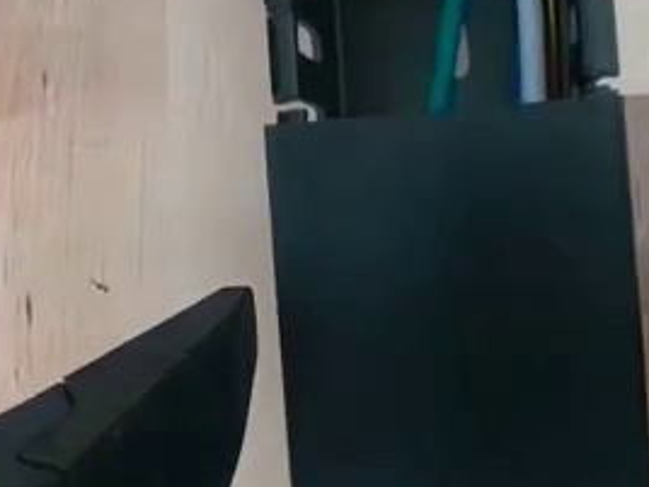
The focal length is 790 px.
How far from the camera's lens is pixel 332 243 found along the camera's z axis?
0.363 feet

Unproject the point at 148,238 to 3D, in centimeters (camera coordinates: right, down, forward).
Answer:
(-3.6, -0.1, 16.9)

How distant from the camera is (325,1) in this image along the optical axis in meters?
0.157

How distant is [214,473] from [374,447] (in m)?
0.025

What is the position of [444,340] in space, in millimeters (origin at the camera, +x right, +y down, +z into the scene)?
(17, 13, 108)

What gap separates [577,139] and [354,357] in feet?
0.140

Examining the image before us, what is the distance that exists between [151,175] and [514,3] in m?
0.083

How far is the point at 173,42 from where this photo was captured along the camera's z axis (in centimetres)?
16.7

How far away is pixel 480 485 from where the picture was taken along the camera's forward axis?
10.7 centimetres

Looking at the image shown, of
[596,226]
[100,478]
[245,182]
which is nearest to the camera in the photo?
[100,478]

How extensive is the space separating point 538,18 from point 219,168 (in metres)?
0.071

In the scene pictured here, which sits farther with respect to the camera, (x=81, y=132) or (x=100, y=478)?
(x=81, y=132)

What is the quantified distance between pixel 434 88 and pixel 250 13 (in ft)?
0.138

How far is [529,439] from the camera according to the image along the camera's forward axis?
106mm

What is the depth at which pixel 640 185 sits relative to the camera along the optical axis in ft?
0.487

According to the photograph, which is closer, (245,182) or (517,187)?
(517,187)

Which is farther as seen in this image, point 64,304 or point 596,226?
point 64,304

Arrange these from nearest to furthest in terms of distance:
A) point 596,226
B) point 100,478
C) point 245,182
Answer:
point 100,478
point 596,226
point 245,182

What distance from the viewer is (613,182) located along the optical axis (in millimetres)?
102

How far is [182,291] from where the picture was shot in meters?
0.169

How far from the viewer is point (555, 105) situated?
10.3 cm

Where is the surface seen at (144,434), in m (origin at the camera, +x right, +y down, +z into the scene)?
(-0.017, 0.018, 0.077)
